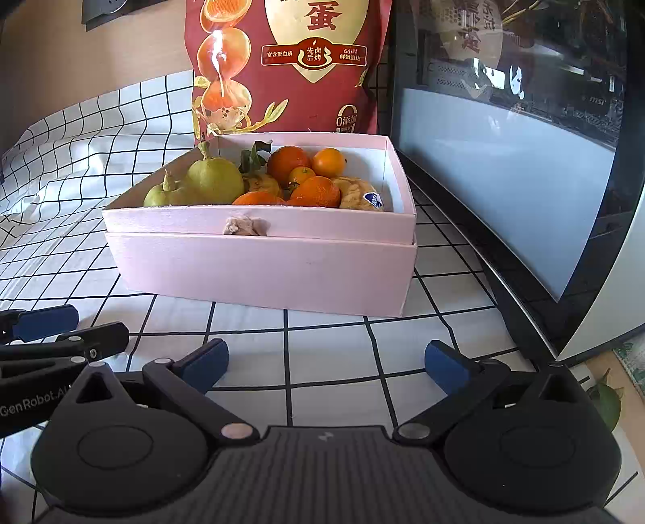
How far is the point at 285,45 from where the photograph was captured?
264 millimetres

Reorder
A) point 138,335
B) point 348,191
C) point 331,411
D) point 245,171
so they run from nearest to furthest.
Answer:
1. point 331,411
2. point 138,335
3. point 348,191
4. point 245,171

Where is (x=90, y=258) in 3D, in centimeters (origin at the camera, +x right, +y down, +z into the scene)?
(-22.8, -1.3, 22.9)

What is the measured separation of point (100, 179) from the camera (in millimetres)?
344

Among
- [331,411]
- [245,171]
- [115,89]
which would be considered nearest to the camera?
[331,411]

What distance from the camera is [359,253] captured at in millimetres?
155

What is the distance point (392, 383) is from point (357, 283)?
0.057m

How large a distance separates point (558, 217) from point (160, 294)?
9.82 inches

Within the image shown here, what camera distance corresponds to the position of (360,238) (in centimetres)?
15.1

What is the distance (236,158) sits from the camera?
0.317 meters

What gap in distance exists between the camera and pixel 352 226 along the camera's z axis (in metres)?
0.149

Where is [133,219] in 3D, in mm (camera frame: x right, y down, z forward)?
(-117, -32, 157)

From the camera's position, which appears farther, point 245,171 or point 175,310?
point 245,171

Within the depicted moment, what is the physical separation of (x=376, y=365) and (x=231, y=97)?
12.98 inches

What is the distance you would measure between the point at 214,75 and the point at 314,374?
0.356m

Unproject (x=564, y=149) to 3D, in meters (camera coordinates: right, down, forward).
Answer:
(0.120, -0.061, 0.105)

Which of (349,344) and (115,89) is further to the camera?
(115,89)

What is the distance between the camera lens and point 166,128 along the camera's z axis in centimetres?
39.9

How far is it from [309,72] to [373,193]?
17.3cm

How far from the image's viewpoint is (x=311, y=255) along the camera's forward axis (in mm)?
160

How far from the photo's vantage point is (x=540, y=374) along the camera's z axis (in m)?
0.069

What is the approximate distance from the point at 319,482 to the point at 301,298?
13.5cm

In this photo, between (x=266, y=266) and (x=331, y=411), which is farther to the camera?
(x=266, y=266)
